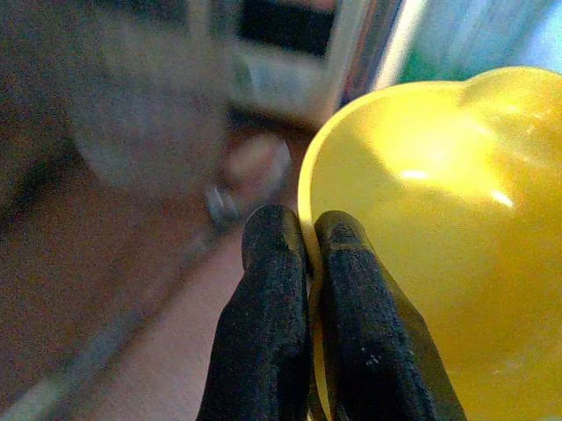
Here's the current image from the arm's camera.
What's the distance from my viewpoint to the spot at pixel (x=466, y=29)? 18.9 cm or so.
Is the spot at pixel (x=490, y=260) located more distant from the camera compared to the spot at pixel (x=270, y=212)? Yes.
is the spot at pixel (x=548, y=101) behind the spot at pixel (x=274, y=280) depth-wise Yes.
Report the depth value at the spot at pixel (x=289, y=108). It's roughly 24.0 cm from the lens.
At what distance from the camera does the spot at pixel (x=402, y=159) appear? I'd estimate 15.3 cm.
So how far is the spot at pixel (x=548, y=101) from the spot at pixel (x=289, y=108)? My estimate is 14.4 cm.
